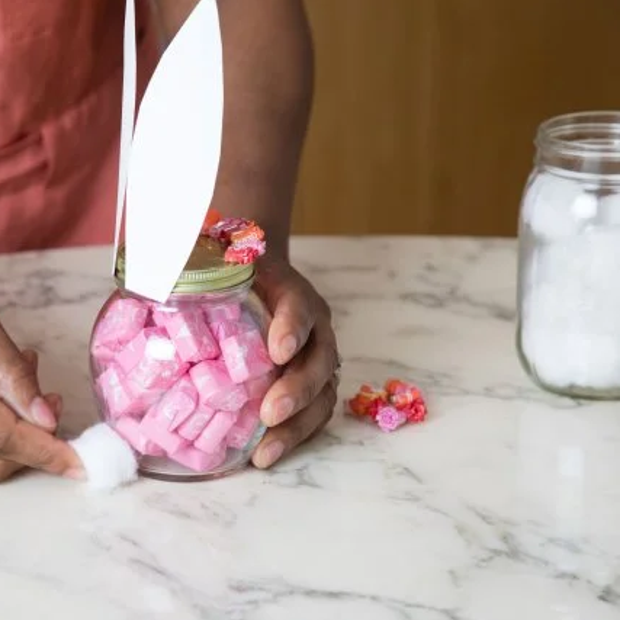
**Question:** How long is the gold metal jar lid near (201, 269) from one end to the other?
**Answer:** approx. 6.4cm

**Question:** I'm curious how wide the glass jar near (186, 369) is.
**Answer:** approx. 8.9cm

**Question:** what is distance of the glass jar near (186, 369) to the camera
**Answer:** approx. 94.5cm

